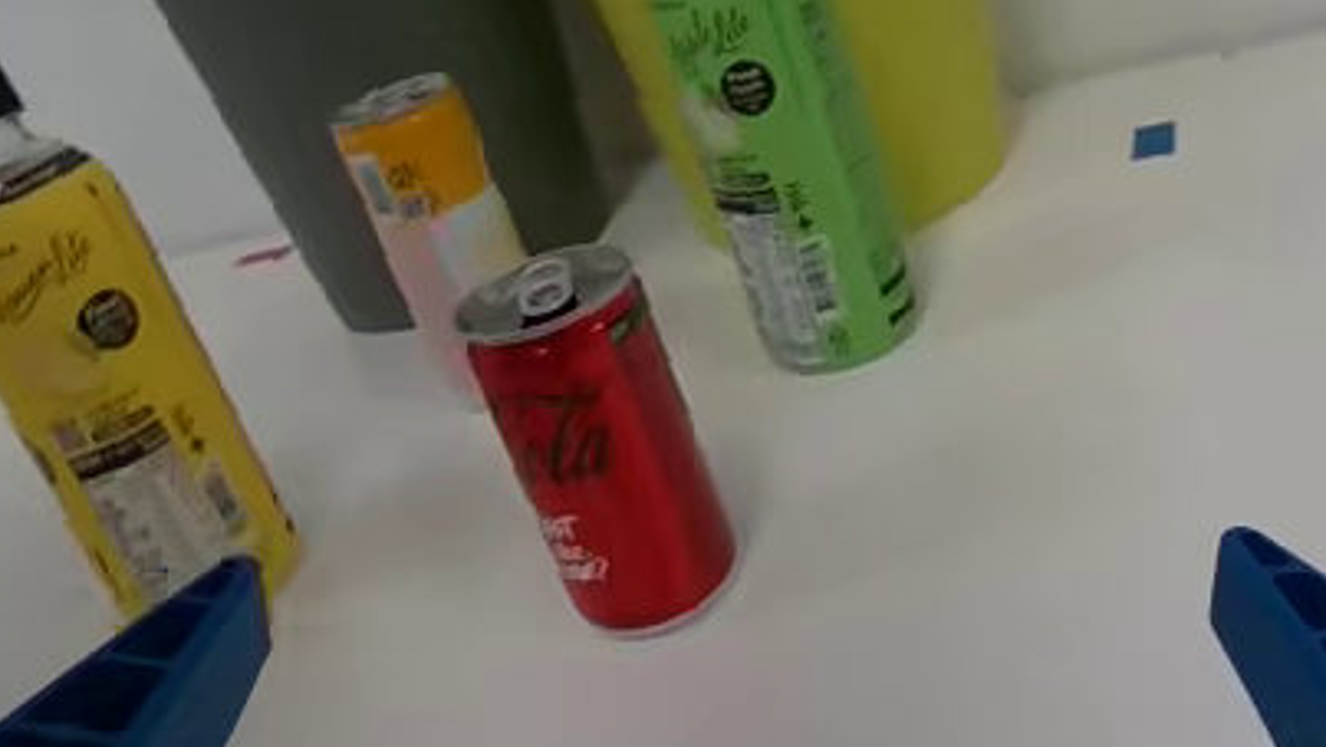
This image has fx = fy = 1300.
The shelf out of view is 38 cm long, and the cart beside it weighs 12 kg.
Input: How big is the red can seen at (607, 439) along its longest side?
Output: 11.3 cm
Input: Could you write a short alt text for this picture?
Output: Colourful drink containers stand on a white surface between two blue gripper fingers.
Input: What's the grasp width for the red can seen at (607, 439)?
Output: 5.0 cm
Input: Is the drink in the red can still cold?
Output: I can't tell its temperature from a photo.
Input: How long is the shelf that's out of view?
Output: The shelf is 38 cm long.
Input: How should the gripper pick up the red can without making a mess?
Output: It should grip the sides gently and keep the can upright, in case it's open or easily dented.
